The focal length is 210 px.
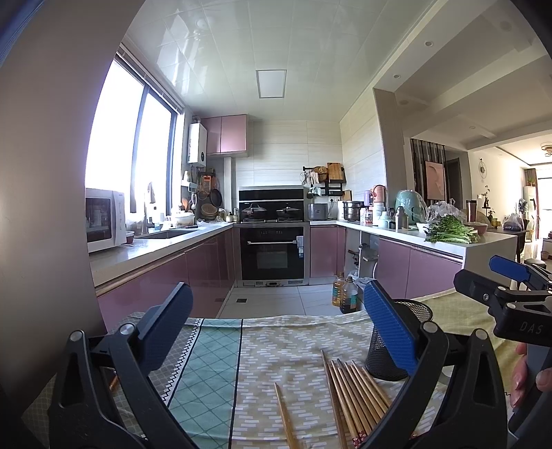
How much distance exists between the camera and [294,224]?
2.418m

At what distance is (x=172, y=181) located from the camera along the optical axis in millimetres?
2166

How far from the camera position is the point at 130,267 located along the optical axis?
1.872ft

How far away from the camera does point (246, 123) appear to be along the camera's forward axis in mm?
2630

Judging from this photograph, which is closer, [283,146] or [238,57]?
[238,57]

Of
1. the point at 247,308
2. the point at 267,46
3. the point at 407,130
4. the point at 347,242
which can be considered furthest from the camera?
the point at 407,130

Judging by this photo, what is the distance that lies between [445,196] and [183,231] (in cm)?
404.2

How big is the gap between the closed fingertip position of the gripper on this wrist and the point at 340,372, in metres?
0.222

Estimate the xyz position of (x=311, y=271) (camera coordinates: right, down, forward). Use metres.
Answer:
(0.400, 0.575, 2.469)

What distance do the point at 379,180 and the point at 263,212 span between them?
1402 mm

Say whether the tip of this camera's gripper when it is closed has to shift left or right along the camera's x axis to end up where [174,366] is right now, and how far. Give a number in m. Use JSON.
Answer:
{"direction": "left", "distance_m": 0.155}

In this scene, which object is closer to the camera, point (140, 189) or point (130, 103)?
point (130, 103)

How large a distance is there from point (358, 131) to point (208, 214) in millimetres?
2151

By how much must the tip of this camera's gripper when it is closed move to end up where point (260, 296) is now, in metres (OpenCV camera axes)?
(-0.187, 0.752, 2.061)

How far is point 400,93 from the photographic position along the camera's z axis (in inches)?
72.69

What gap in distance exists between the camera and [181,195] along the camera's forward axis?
218.1 cm

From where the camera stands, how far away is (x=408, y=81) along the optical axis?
155.2 cm

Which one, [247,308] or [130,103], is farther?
[247,308]

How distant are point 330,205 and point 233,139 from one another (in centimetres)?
159.8

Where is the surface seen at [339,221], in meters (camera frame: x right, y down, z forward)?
(0.684, -0.015, 2.284)

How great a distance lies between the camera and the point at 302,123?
112.63 inches

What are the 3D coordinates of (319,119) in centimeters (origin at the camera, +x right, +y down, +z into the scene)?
(60.1, -151.0, 280.5)

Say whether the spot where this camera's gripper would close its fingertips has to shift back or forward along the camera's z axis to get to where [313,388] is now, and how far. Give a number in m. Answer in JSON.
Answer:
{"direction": "forward", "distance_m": 0.083}

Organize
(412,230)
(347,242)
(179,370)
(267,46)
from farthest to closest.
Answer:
(347,242) > (267,46) > (412,230) > (179,370)

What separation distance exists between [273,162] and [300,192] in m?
0.575

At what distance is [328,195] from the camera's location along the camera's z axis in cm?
290.1

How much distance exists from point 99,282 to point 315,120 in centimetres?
312.1
